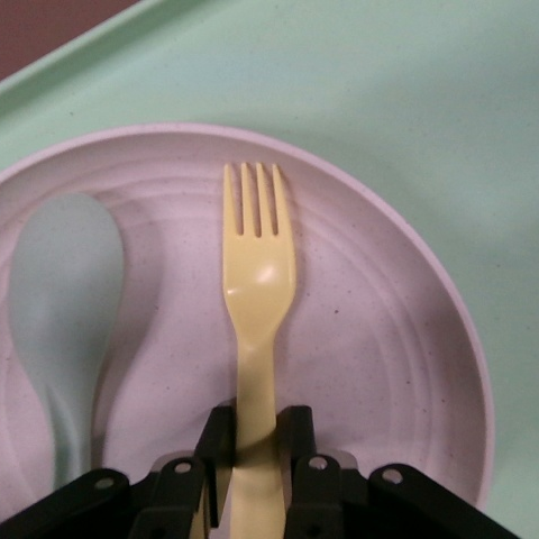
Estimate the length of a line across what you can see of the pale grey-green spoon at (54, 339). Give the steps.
Actual span ≈ 2.9 cm
Endpoints: (11, 334), (107, 346)
Apparent span = √((107 − 11)² + (346 − 334)²) = 97 px
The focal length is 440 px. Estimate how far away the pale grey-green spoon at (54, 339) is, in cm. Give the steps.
Depth = focal length × actual span / apparent span = 440 × 2.9 / 97 = 13.2 cm
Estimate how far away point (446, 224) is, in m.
0.152
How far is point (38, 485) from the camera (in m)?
0.163
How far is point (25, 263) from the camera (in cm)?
13.2
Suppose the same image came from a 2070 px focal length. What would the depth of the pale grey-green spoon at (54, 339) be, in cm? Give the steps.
Depth = focal length × actual span / apparent span = 2070 × 2.9 / 97 = 61.9 cm
